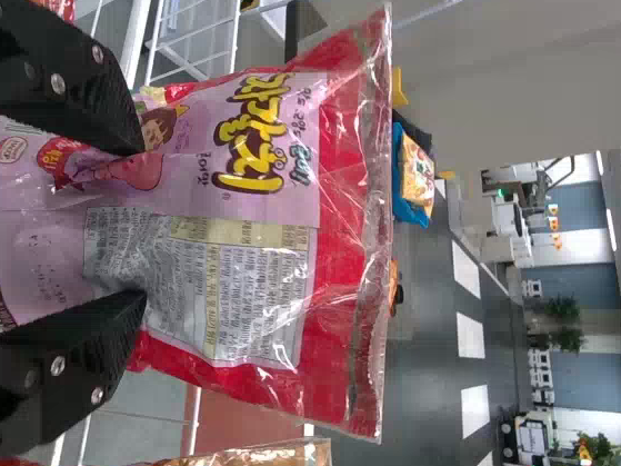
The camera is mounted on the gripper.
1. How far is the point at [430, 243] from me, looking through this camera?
4859 mm
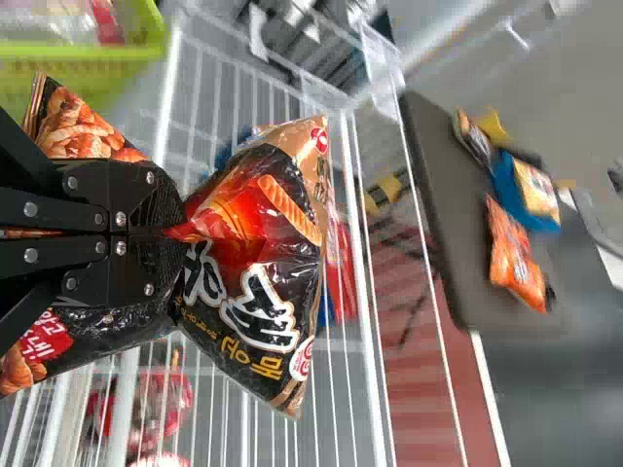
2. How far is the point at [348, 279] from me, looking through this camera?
476 mm
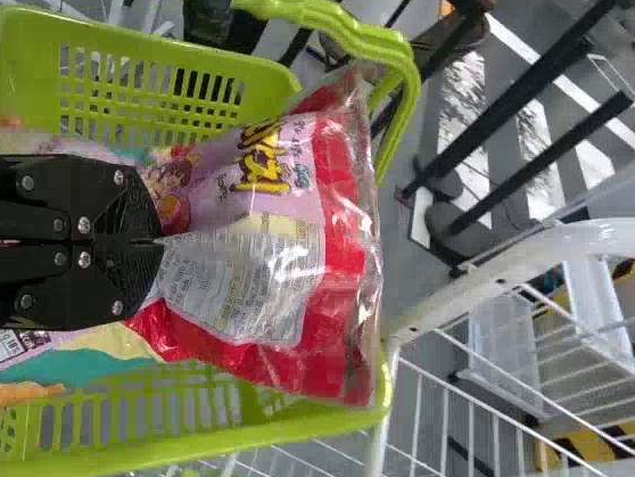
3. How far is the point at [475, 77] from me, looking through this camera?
3453 mm
